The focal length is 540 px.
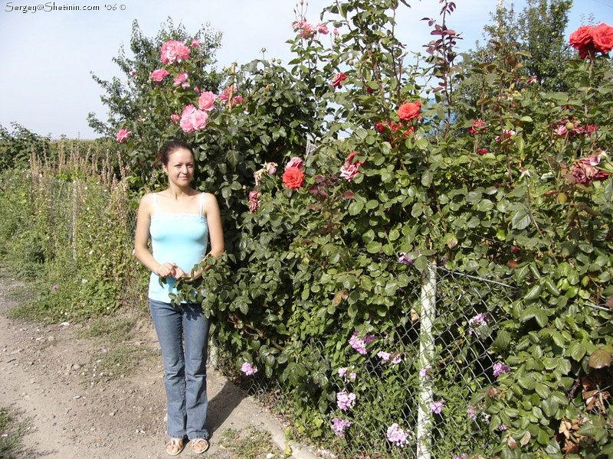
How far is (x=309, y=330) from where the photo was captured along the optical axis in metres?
3.17

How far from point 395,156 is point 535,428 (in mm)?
1252

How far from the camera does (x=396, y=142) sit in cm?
244

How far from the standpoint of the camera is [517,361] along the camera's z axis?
2000 mm

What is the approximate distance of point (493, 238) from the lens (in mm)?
2434

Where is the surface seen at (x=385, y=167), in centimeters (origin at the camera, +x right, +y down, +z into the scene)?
(36, -28, 248)

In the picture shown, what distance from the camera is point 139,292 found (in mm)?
5660

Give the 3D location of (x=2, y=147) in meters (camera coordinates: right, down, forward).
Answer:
(-7.22, -1.96, 12.89)

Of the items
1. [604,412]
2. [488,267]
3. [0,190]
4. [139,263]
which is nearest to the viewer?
[604,412]

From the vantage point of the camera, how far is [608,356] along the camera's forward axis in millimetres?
1721

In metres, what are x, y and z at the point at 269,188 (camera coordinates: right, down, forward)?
(-0.23, -0.25, 3.33)

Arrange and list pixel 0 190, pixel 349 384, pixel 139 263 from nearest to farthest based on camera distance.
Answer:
pixel 349 384, pixel 139 263, pixel 0 190

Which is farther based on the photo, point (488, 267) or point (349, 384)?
point (349, 384)

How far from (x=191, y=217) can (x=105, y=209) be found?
11.8ft

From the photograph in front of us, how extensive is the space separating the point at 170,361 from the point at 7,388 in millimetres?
1879

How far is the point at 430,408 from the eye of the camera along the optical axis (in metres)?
2.63

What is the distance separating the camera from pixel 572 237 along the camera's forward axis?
74.1 inches

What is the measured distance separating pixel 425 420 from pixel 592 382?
3.10 ft

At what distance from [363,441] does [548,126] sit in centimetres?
191

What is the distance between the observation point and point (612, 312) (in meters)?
1.82

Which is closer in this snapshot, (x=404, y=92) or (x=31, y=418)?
(x=404, y=92)

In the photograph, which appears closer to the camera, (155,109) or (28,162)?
(155,109)

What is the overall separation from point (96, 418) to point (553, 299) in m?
3.19
